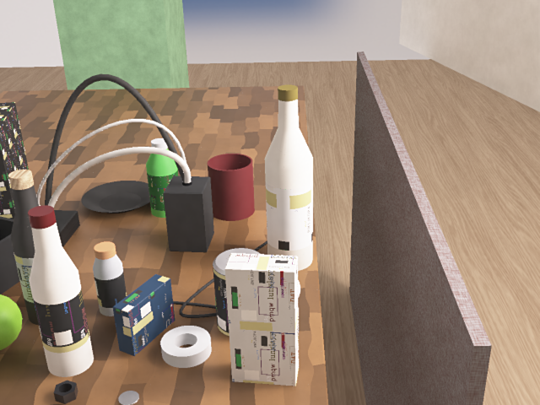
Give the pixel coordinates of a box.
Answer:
(263, 318)

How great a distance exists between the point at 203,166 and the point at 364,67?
619mm

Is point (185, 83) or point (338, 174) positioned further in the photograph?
point (338, 174)

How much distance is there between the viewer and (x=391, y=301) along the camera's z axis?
4.526ft

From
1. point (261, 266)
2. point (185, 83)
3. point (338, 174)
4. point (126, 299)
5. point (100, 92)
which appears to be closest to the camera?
point (261, 266)

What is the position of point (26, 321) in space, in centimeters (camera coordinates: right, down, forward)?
(-36.3, 17.8, 98.9)

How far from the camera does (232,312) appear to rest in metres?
0.810

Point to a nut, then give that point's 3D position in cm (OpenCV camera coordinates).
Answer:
(66, 391), at (-26.1, 24.3, 85.0)

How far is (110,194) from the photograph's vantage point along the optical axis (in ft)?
4.506

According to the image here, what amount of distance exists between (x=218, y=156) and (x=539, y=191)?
228.8cm

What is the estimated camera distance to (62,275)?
820mm

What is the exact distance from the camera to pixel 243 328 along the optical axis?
81.9 cm

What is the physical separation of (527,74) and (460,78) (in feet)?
2.346

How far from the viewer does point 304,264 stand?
3.604ft

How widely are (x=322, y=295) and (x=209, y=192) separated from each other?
4.302 feet

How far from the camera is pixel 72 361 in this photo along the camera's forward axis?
34.17 inches

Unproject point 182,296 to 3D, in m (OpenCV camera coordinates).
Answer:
(-0.137, 0.147, 1.038)

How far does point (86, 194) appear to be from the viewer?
1347 millimetres

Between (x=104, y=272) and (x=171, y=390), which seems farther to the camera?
(x=104, y=272)
